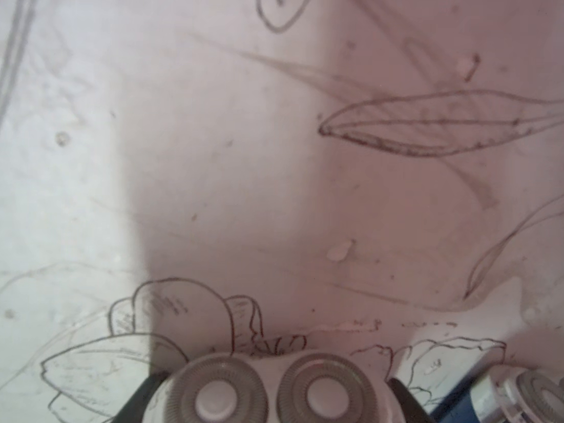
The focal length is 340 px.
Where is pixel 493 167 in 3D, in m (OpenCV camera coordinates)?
(0.050, -0.010, 0.082)

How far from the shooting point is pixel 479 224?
0.300 feet

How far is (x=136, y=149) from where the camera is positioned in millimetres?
63

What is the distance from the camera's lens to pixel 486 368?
5.18 inches

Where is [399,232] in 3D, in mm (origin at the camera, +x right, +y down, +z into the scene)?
(29, 5, 87)

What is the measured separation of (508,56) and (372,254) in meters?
0.049

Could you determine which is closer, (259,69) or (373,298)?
(259,69)

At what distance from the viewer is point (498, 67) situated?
0.069 meters

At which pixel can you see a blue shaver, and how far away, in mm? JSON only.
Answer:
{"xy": [268, 411], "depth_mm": 69}

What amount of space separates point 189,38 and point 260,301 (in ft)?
0.197

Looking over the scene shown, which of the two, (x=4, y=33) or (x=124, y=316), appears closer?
(x=4, y=33)

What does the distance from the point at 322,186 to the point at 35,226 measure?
5.8cm

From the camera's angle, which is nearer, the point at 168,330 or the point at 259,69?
the point at 259,69

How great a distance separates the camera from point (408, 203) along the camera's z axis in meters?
0.083

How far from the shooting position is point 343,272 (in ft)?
0.297

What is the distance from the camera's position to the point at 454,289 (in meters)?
0.104

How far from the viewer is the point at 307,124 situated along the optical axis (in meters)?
0.067

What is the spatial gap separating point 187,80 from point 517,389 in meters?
0.132
